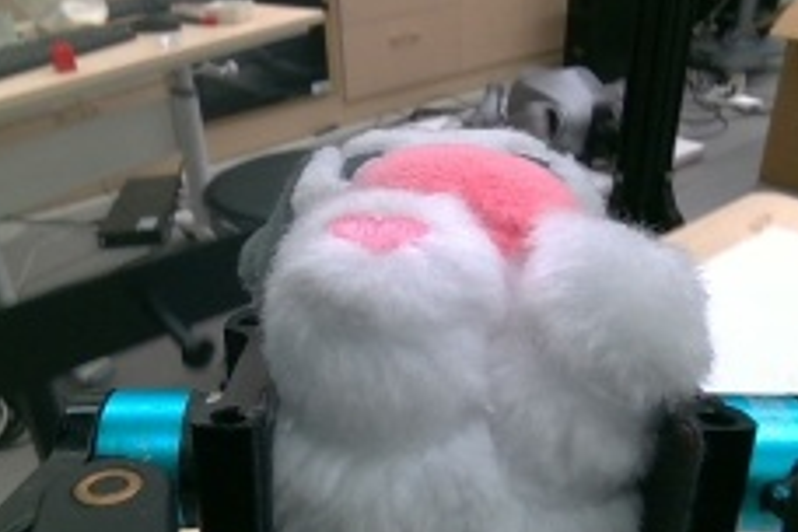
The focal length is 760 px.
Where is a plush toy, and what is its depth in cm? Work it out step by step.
Position in the image: (484, 337)
Edges: (277, 426), (704, 371)
Size in pixels = √((704 - 277)² + (426 - 371)²) = 431 px
Physical size ≈ 4.5 cm
Distance from the camera = focal length × physical size / size in pixels = 760 × 4.5 / 431 = 7.9 cm
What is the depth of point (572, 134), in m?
2.346
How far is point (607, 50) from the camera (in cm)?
306.4
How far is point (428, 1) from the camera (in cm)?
296.4
